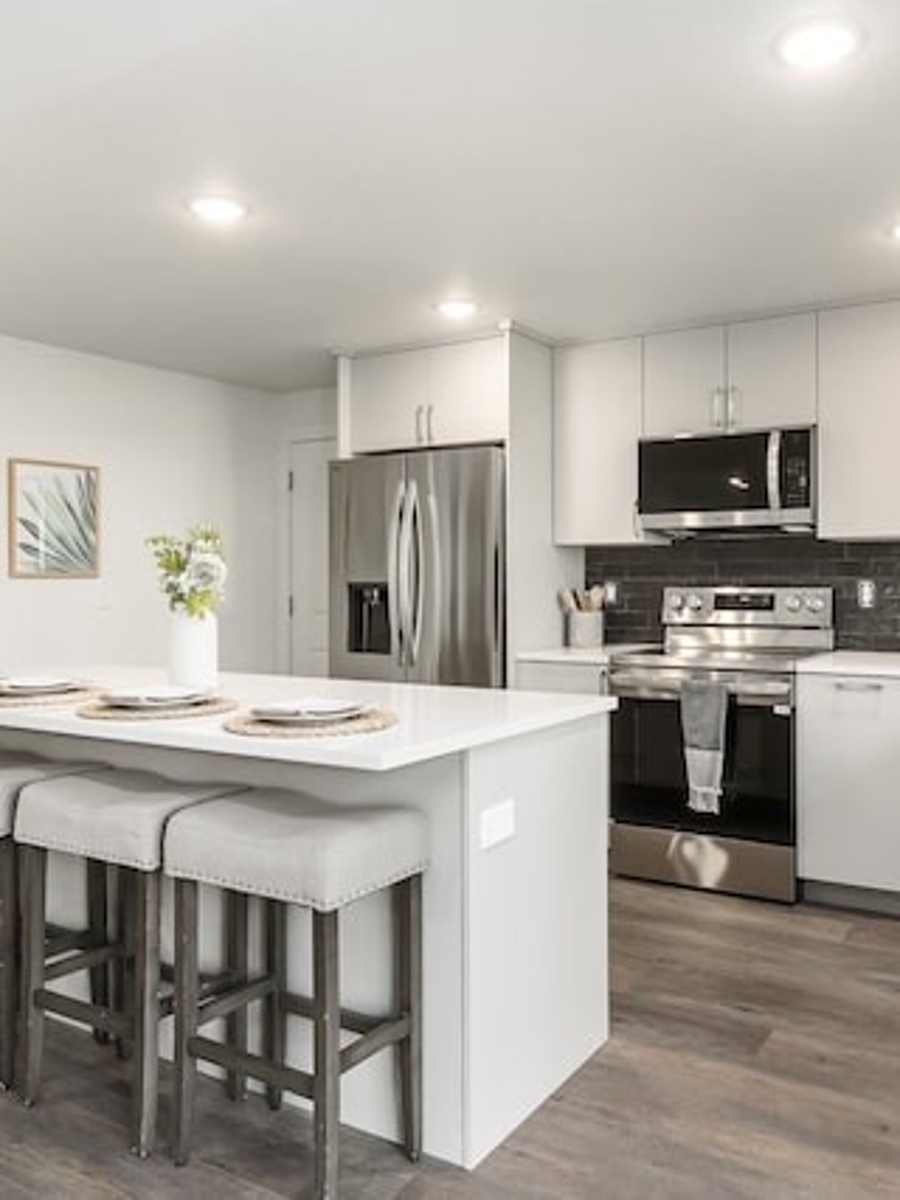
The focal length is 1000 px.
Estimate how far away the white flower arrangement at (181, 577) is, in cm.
250.0
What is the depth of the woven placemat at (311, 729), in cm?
197.4
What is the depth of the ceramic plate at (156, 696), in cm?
227.7
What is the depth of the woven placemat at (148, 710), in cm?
222.9
